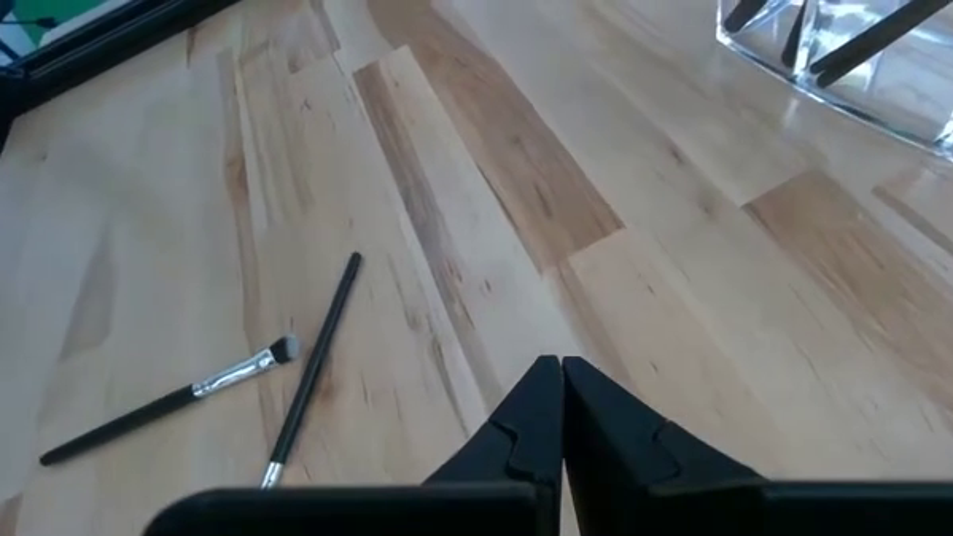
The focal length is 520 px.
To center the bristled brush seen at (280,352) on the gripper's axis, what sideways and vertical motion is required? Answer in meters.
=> left by 0.120, down by 0.056
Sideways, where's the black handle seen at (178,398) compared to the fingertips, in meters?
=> left by 0.171
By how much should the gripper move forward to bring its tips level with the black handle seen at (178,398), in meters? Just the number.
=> 0.112
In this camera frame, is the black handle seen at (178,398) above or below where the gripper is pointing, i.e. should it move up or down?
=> down
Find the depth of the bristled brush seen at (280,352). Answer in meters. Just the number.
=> 0.239
